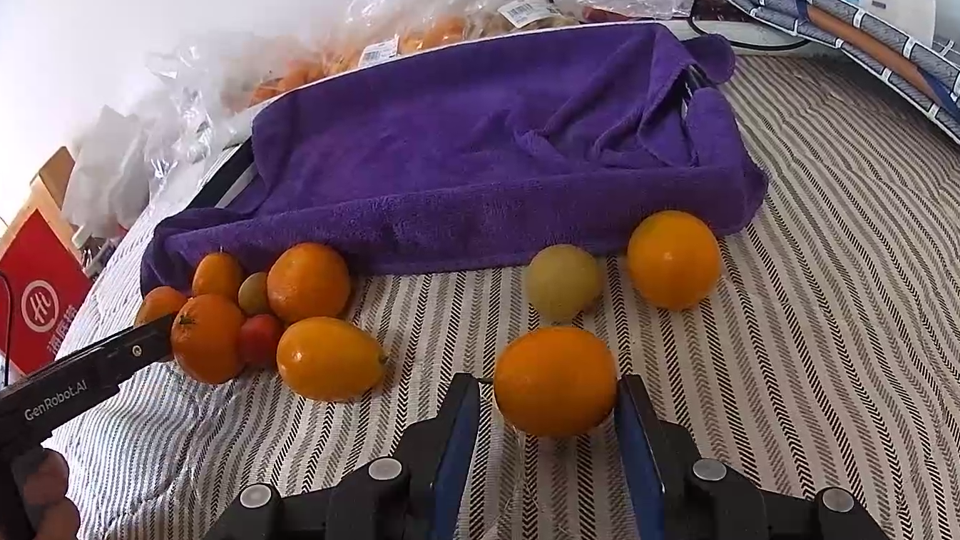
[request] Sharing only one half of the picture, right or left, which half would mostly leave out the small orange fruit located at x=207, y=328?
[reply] right
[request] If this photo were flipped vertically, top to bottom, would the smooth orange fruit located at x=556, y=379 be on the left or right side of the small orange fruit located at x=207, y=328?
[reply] right
